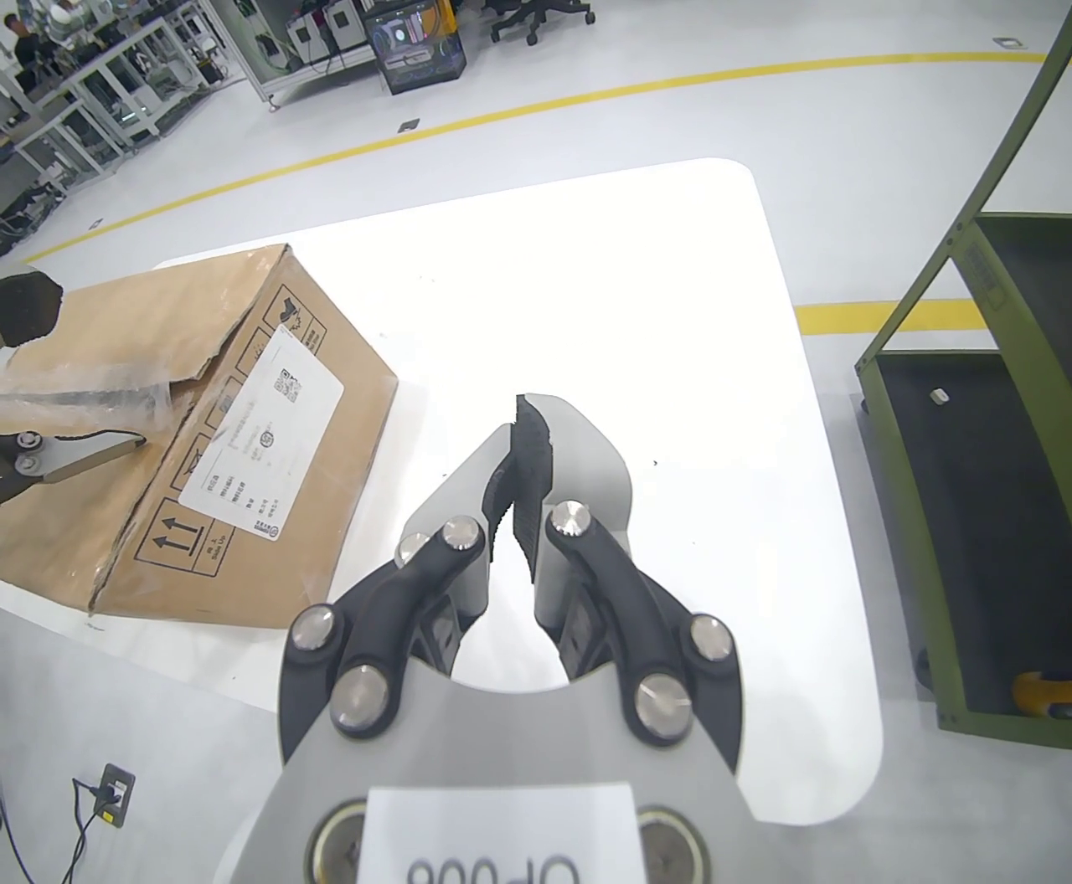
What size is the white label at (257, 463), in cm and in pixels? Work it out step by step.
Real size: about 12.7 cm
Endpoints: (225, 522), (316, 358)
Apparent size = sqrt((316 - 225)^2 + (522 - 358)^2) = 188 px
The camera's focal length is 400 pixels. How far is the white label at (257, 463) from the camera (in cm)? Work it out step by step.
Distance = focal length * real size / apparent size = 400 * 12.7 / 188 = 27.0 cm
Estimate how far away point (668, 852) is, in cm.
4.4
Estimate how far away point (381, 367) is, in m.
0.377
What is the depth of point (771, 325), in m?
0.334
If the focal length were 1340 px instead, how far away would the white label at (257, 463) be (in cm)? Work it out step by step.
Distance = focal length * real size / apparent size = 1340 * 12.7 / 188 = 90.5 cm
